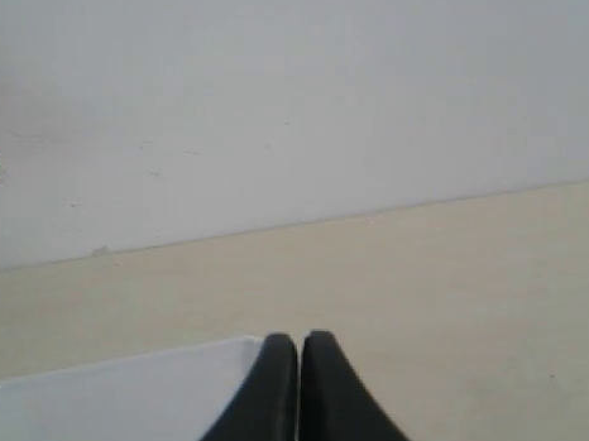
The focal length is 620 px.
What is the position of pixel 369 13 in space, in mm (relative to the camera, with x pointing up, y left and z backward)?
(203, -74, -608)

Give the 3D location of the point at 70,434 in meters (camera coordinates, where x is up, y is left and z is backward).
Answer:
(-0.163, 0.171, -0.484)

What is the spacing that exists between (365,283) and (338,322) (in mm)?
62

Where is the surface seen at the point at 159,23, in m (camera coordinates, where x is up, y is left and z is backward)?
(0.190, 0.130, -0.603)

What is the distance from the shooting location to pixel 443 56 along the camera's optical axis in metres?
0.633

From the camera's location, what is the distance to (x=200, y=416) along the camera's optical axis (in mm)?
478

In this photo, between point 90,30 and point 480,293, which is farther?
point 90,30

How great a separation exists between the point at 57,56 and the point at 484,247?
1.514 ft

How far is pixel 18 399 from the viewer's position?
1.724 feet

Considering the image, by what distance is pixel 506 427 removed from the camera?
42.9cm

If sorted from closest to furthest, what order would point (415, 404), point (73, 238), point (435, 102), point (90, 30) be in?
point (415, 404) → point (90, 30) → point (435, 102) → point (73, 238)

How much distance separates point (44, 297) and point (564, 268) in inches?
20.44

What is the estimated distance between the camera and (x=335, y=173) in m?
0.691

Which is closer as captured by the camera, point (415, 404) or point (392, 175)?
point (415, 404)

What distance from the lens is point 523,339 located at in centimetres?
50.0

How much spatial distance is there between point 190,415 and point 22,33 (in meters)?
0.393

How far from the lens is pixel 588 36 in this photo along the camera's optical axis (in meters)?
0.632

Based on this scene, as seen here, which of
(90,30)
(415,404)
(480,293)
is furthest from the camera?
(90,30)

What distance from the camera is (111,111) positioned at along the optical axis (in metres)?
0.642

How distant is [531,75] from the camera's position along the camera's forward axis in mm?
649

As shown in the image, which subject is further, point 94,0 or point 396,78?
point 396,78

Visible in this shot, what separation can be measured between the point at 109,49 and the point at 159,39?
0.051 meters

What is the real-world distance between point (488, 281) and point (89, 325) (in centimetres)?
38.0
